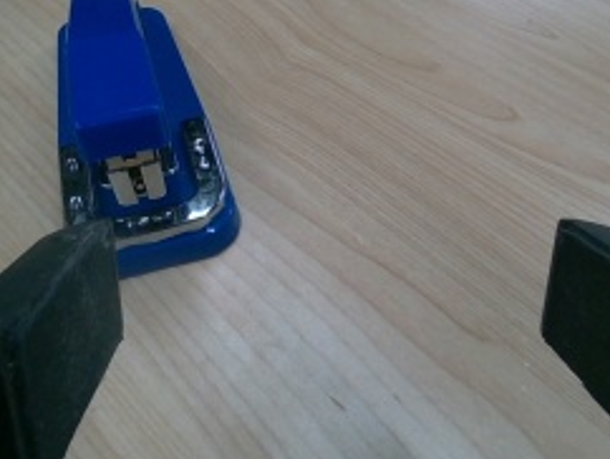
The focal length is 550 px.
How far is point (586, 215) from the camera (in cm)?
19.6
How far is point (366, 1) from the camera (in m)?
0.274
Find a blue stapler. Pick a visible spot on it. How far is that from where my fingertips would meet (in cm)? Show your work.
Where the fingertips would meet: pixel (331, 263), depth ≈ 11.2 cm
Blue stapler: pixel (142, 175), depth ≈ 16.2 cm
Ahead = object depth - fingertip depth = 16.2 - 11.2 = 5.0 cm
Right of the fingertips ≈ -5.2 cm
Down from the fingertips ≈ -2.2 cm
Distance = sqrt(ahead^2 + right^2 + down^2) = sqrt(5.0^2 + (-5.2)^2 + (-2.2)^2) = 7.5 cm
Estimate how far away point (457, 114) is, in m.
0.226
